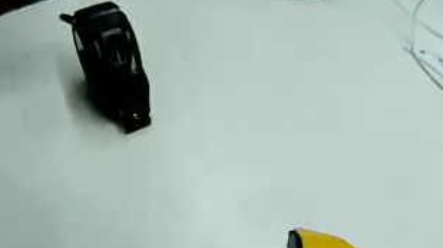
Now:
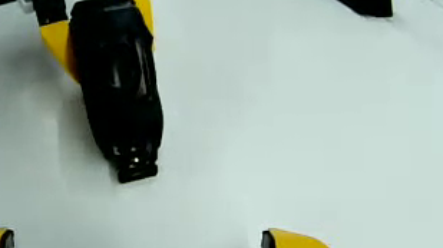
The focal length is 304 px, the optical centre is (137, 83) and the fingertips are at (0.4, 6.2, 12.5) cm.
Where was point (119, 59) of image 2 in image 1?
[116, 45]
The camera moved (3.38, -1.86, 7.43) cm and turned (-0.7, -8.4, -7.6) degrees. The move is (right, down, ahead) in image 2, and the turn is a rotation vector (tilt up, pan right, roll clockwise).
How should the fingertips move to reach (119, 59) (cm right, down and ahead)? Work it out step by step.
Match in image 1: (116, 45)
Lens distortion: small
With the camera's turn undone = (116, 45) rotated by (0.7, 8.4, 7.6) degrees = (166, 42)
Shift in x = 166 - 119 = 47 px
Pixels from centre = 166 - 137 = 29 px
Depth = (focal length * move right - pixels from centre * move ahead) / shift = (304 * 3.38 - 29 * 7.43) / 47 = (1027.52 - 215.47) / 47 = 812.05 / 47 = 17.3 cm
Right of the camera = (x - centre x) * depth / focal length = (119 - 137) * 17.3 / 304 = -1.0 cm
Down from the camera = (y - centre y) * depth / focal length = (59 - 83) * 17.3 / 304 = -1.4 cm
From the fingertips = (right, down, depth) - fingertips = (-1.0, -1.4, 17.3) - (0.4, 6.2, 12.5) = (-1.4, -7.6, 4.8) cm
Would the fingertips close on that exact spot? no
